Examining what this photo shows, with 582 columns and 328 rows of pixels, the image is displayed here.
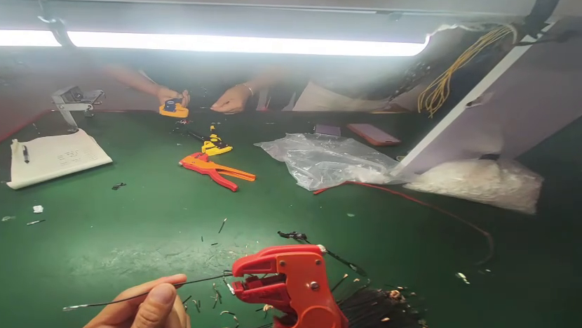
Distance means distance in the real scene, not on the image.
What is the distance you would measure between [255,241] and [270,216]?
71 millimetres

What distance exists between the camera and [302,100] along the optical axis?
1.152m

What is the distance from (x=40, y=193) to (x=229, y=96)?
1.754 feet

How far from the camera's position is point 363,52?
0.797ft

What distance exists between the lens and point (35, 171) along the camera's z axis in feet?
1.065

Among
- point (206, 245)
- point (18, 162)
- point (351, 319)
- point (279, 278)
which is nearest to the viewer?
point (279, 278)

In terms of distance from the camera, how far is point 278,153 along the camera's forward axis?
538 millimetres

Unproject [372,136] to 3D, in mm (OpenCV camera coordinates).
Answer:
(224, -103, 781)

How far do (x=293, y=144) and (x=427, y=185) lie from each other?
0.288 meters

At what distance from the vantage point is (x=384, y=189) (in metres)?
0.530

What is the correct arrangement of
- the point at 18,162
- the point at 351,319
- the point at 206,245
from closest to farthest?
1. the point at 351,319
2. the point at 206,245
3. the point at 18,162

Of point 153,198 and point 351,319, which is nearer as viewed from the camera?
point 351,319

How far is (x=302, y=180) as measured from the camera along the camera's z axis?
0.484 meters

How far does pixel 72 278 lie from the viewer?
0.202 m

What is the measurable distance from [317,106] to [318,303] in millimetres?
1080

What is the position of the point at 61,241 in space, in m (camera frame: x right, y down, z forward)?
(-0.340, 0.154, 0.238)

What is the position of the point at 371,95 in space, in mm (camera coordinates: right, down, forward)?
(293, -354, 1053)

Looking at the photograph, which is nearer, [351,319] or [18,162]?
[351,319]

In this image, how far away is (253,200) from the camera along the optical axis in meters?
0.416

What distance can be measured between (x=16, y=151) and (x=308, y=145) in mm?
700

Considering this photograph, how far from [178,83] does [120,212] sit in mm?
565

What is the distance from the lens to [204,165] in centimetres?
46.2
